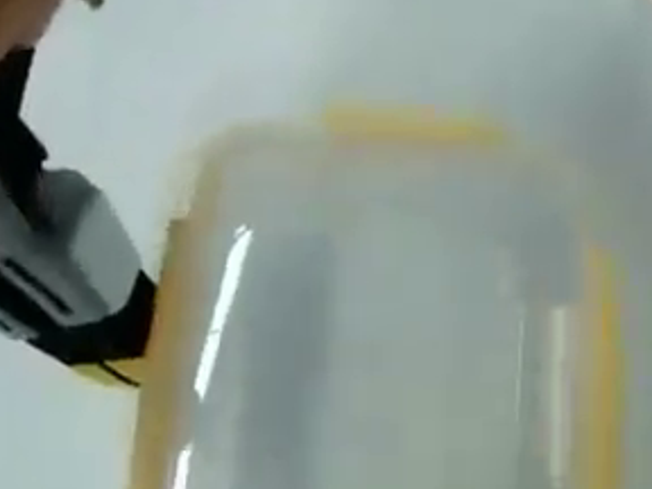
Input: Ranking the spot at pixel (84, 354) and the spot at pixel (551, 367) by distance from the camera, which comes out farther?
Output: The spot at pixel (551, 367)
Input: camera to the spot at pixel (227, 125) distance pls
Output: About 0.265 m
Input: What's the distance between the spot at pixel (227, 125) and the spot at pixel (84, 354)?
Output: About 0.158 m
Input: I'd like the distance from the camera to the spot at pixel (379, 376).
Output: About 0.201 m
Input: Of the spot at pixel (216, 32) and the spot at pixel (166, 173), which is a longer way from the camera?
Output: The spot at pixel (216, 32)
